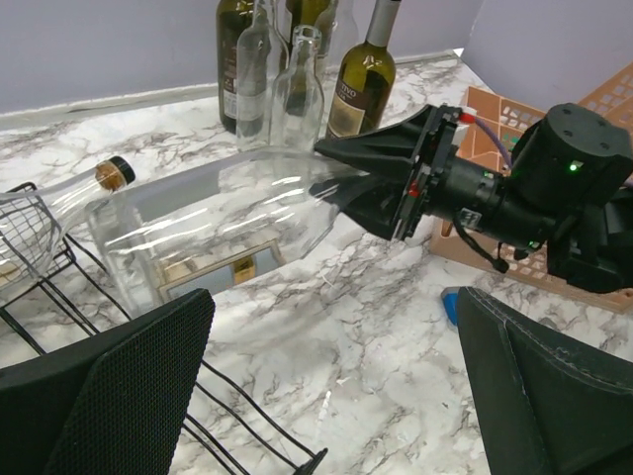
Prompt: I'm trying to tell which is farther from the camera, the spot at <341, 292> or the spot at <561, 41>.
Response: The spot at <561, 41>.

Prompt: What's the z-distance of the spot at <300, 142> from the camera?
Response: 55.4 centimeters.

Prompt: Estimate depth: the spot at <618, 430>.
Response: 5.8 centimeters.

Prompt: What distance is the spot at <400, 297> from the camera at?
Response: 58.4 centimeters.

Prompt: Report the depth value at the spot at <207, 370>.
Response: 49.3 centimeters.

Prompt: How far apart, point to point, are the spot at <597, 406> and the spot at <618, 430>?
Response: 0.5 centimeters.

